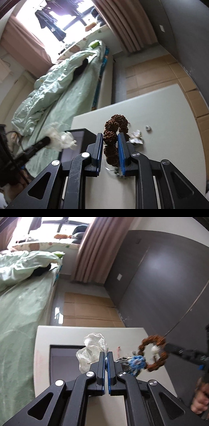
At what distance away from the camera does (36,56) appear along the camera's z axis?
1.518m

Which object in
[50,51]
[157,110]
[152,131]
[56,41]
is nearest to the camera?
[152,131]

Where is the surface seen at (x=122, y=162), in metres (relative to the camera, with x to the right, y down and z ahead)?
(0.014, 0.046, 0.070)

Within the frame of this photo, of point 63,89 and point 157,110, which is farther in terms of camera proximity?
point 63,89

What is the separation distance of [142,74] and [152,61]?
10.45 inches

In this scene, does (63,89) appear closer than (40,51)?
Yes

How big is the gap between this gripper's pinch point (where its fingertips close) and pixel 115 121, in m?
0.023

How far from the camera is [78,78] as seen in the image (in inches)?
29.51

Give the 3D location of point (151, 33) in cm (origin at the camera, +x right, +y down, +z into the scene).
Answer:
(68.3, -109.3, 106.7)

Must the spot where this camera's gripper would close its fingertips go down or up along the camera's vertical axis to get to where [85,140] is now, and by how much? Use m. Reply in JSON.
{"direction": "down", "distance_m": 0.056}

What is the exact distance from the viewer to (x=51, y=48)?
175.1 centimetres

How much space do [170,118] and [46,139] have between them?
29.2cm

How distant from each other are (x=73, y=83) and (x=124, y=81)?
2.076 feet

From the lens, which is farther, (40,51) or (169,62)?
(40,51)

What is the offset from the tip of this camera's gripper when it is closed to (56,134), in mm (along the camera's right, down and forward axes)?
(-116, 21, 70)

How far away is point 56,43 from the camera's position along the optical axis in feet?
6.661

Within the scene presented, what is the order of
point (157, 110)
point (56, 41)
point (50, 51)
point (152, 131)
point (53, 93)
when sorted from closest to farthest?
point (152, 131), point (157, 110), point (53, 93), point (50, 51), point (56, 41)

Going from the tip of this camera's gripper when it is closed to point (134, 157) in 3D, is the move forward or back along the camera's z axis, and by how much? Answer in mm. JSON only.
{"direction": "back", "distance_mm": 57}

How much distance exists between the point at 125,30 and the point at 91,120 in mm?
1386

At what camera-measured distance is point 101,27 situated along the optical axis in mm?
1211

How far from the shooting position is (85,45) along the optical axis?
148.2cm

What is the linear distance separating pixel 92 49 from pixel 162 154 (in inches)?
51.97

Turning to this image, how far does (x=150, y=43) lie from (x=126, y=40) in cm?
39.9

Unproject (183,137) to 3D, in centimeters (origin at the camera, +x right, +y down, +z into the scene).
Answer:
(17.4, 7.0, 15.6)

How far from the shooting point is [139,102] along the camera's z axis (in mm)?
288

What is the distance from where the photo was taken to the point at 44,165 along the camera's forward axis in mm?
363

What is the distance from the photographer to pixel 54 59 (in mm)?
1714
